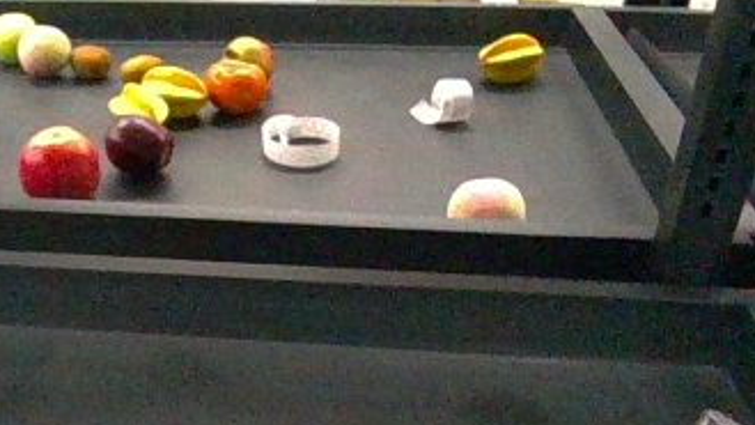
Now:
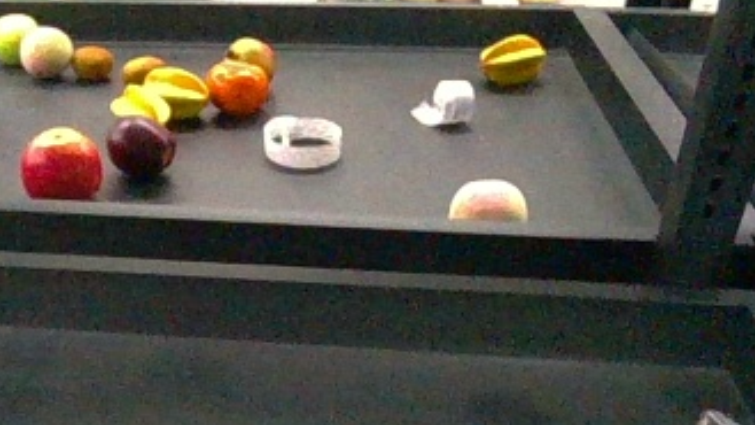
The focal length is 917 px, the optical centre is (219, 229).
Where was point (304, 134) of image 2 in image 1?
[302, 133]
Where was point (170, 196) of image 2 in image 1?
[169, 194]
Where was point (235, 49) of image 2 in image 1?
[233, 48]
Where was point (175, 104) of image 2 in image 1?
[173, 103]
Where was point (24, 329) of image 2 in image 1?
[21, 328]
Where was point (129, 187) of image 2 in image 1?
[128, 185]
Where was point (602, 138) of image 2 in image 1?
[600, 137]
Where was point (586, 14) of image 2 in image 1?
[584, 13]
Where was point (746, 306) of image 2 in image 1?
[745, 305]
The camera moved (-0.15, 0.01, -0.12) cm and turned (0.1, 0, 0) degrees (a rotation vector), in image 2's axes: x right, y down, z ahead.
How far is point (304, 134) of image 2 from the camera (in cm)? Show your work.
Same point in image 1: (302, 133)
Lens distortion: small
Without the rotation = (302, 133) rotated by (-0.1, 0, 0) degrees = (302, 135)
Parallax in x = 302 - 304 = -2 px, too small to triangulate
Depth by eye: about 118.9 cm
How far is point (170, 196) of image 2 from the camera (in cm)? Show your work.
Same point in image 1: (169, 194)
Lens distortion: small
Without the rotation = (169, 194) rotated by (-0.1, 0, 0) degrees = (169, 196)
Parallax in x = 169 - 170 = -1 px, too small to triangulate
Depth by eye: about 109.8 cm
